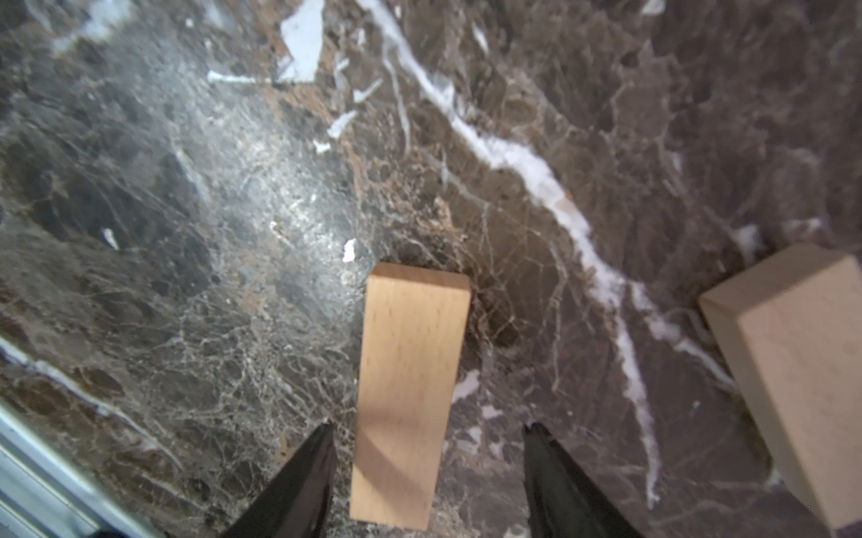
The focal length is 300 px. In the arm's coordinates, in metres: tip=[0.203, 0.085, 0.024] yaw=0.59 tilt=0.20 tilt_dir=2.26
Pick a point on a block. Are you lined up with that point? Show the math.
Block: pixel (411, 373)
Spot straight below the gripper: (429, 439)
Gap right in the picture ≈ -0.006 m
Gap up in the picture ≈ 0.022 m
Picture right, in the arm's axes = (cos(yaw), sin(yaw)) = (cos(0.59), sin(0.59)) = (0.831, 0.556)
Picture up, in the arm's axes = (-sin(yaw), cos(yaw)) = (-0.556, 0.831)
Move = gap right × picture right + gap up × picture up = -0.006 × (0.831, 0.556) + 0.022 × (-0.556, 0.831) = (-0.017, 0.015) m
New position = tip + move = (0.203, 0.085) + (-0.017, 0.015) = (0.186, 0.100) m
Length of the move = √((-0.017)² + 0.015²) = 0.023 m
Lined up (within 0.02 m)? 0.023 ≥ 0.02, so no
